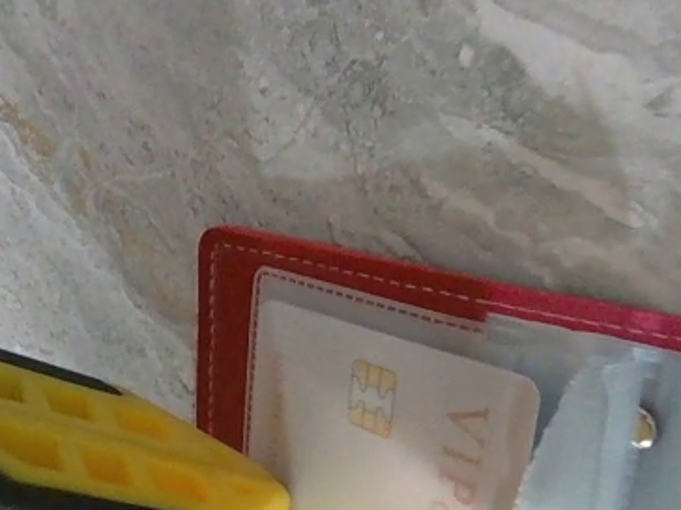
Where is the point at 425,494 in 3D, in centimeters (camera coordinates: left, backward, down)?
(-1.4, -11.5, 3.8)

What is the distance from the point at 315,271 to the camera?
0.127 m

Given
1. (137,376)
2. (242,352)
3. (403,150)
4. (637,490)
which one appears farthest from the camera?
(137,376)

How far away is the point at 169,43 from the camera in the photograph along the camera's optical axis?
0.140m

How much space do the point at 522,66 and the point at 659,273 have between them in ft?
0.111

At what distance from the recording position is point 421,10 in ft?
0.367

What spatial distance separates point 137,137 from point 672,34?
0.099 m

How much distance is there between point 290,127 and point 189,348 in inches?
2.05

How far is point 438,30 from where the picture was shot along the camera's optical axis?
11.1 cm

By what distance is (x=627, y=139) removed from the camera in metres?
0.099

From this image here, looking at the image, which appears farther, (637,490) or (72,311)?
(72,311)

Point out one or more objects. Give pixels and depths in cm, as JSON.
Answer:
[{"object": "credit card", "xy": [403, 430], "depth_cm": 11.6}]

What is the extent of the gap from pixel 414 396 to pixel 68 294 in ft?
0.312

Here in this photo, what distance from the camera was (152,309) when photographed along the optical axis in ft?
0.508

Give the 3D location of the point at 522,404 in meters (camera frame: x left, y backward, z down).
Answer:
(-0.026, -0.105, 0.022)

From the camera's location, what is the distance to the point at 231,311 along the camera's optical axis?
0.139 m

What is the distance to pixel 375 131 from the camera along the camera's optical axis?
0.119 meters

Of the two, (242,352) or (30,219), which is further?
(30,219)
